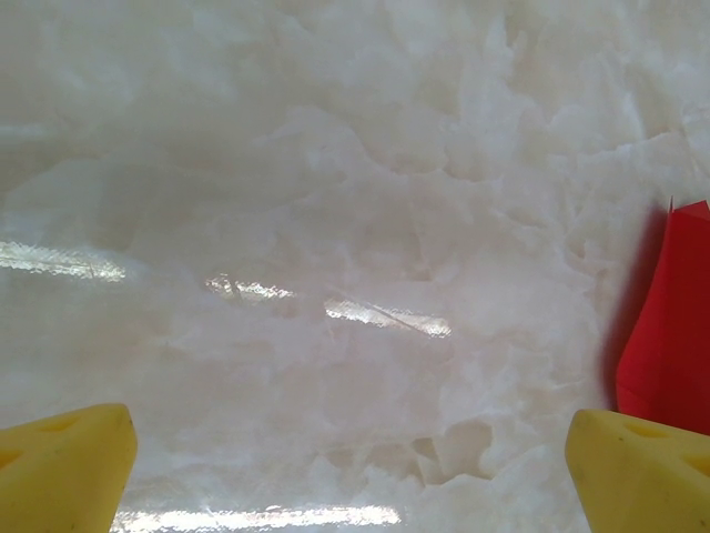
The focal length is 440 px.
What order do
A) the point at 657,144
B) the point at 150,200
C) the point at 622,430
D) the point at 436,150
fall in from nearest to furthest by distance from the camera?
1. the point at 622,430
2. the point at 150,200
3. the point at 436,150
4. the point at 657,144

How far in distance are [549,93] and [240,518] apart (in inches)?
8.38

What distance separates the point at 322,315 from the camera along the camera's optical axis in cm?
15.9

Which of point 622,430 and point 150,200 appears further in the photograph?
point 150,200

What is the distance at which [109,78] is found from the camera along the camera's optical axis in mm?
130

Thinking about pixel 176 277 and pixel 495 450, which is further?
pixel 495 450

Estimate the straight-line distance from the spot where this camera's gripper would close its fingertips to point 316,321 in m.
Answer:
0.068

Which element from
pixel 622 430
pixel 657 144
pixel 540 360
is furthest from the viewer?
pixel 657 144

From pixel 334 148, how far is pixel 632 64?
0.165 meters

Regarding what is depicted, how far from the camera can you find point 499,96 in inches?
7.20

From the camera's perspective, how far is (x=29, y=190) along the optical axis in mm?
124

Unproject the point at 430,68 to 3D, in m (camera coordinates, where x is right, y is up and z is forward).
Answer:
(0.033, 0.079, 0.170)

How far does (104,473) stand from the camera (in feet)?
0.276

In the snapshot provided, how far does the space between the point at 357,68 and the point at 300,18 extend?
26 millimetres

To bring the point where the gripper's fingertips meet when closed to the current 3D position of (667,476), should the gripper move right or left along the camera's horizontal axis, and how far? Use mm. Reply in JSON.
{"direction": "right", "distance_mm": 48}

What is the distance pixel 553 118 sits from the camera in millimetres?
194

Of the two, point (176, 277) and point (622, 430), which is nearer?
point (622, 430)

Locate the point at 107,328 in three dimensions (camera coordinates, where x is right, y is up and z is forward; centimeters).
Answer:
(-7.4, -1.8, 13.3)

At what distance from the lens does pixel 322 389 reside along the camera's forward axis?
160 millimetres

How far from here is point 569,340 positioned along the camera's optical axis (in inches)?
8.08

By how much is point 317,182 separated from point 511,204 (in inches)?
3.46

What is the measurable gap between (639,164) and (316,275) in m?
0.178

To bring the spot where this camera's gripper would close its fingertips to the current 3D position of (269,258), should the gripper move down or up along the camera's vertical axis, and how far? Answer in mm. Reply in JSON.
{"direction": "up", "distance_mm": 38}

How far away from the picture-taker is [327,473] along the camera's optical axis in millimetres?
163

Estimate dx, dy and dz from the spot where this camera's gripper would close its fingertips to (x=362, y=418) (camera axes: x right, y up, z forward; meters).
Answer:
(0.005, -0.022, 0.073)

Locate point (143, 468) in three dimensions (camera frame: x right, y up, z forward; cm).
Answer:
(-6.6, -6.4, 13.9)

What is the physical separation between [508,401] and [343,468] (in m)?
0.080
